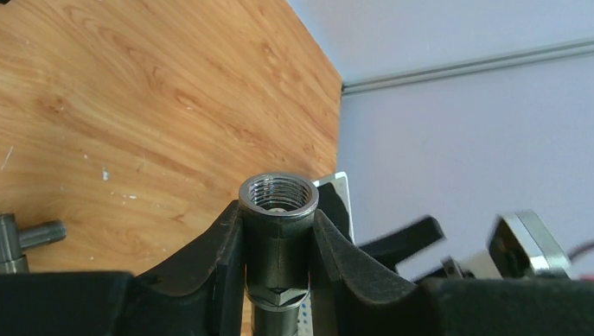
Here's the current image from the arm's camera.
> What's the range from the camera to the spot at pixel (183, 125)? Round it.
~19 in
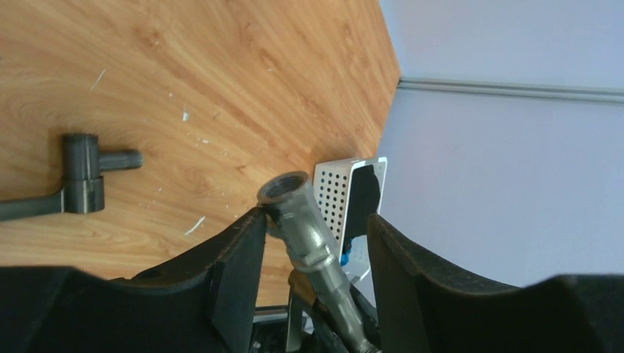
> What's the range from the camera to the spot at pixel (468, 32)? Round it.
~30 in
